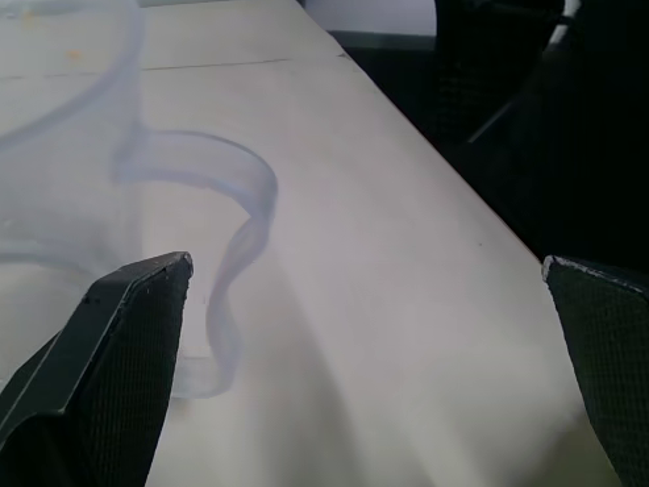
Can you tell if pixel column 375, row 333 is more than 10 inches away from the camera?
No
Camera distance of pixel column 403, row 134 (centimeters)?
28.3 centimeters
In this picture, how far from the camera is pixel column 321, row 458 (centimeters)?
14.4 centimeters
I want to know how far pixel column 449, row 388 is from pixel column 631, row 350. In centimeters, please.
9.7 centimeters
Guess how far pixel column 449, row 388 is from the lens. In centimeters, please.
16.9 centimeters
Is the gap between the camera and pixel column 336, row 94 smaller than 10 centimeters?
No
